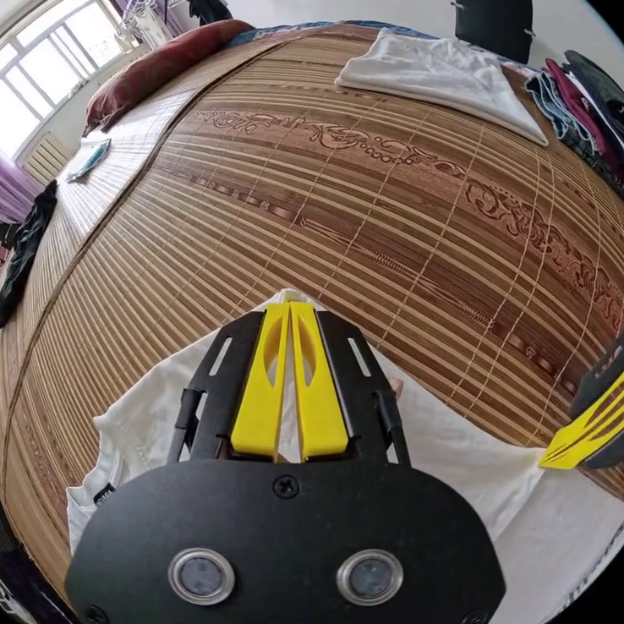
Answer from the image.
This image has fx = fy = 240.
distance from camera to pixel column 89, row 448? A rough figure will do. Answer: Depth: 8in.
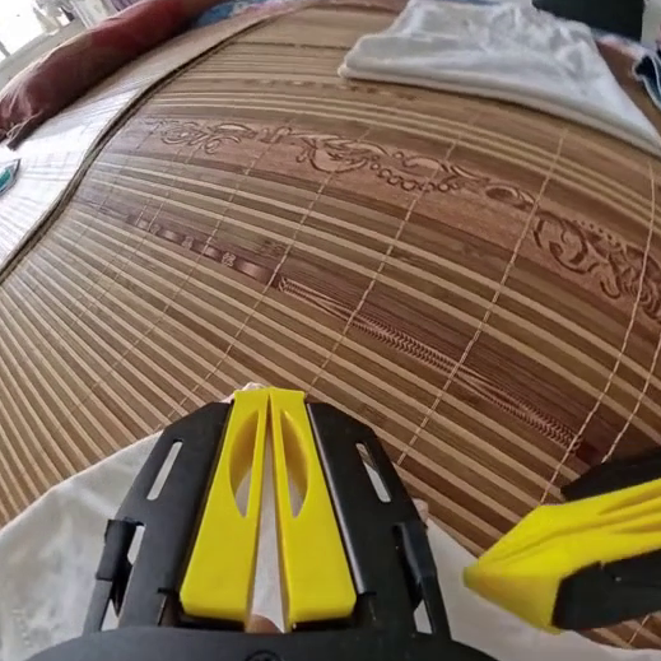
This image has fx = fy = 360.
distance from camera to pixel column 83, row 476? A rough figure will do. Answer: Depth: 8in.
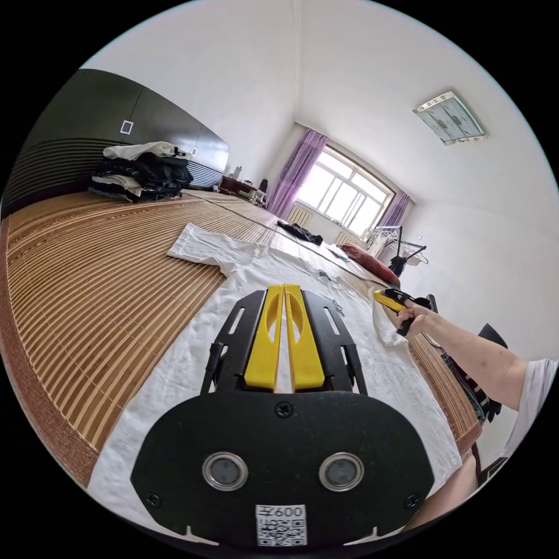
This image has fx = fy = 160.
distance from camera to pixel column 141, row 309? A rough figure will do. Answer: Depth: 8in.
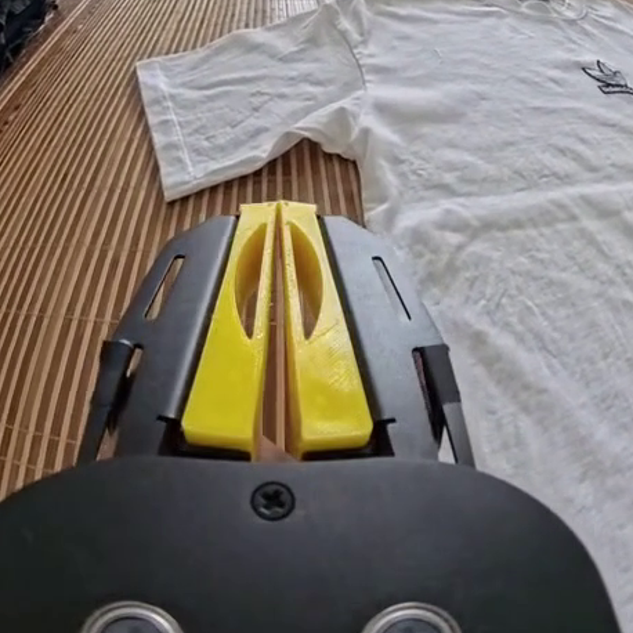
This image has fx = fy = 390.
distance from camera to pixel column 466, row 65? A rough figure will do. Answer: Depth: 14in.
